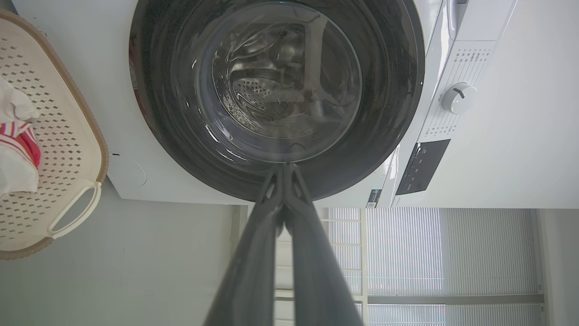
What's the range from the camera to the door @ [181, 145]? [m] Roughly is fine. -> About 0.45 meters.
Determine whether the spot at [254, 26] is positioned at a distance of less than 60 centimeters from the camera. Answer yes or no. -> Yes.
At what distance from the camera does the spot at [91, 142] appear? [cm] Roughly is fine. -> About 42 centimeters.
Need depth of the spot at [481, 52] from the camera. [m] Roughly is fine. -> About 0.37 meters.
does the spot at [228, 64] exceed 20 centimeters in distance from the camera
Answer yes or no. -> Yes.
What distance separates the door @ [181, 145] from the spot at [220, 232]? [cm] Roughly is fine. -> About 122 centimeters.
